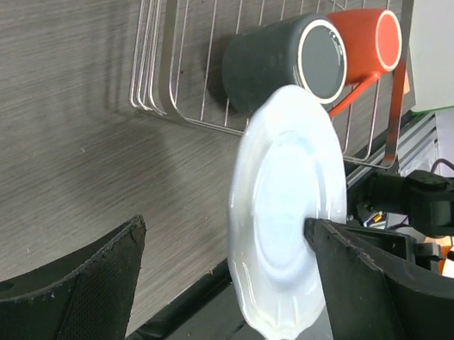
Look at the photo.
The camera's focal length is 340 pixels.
**Moving sideways at a steady speed, the orange mug would exit the picture quickest by heading which way, right or left?**
Right

**Suppose a toy car drives from the orange mug straight to the photo's left side. Does it have to cross the middle of the photo?**
Yes

